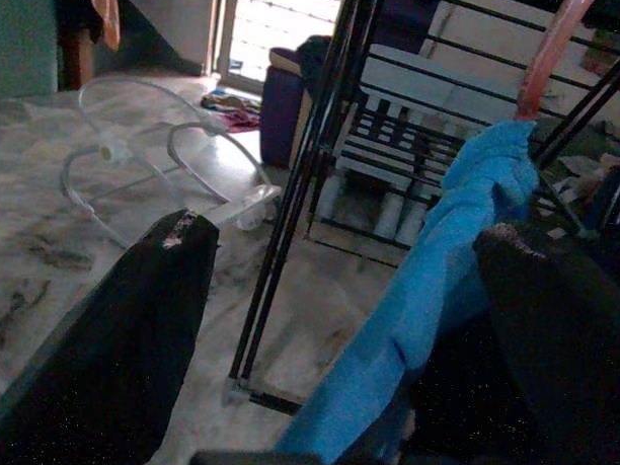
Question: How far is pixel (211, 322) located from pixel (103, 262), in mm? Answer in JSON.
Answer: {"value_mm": 335}

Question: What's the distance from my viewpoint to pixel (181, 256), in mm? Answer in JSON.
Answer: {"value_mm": 78}

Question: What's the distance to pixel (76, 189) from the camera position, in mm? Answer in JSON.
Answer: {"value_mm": 1284}

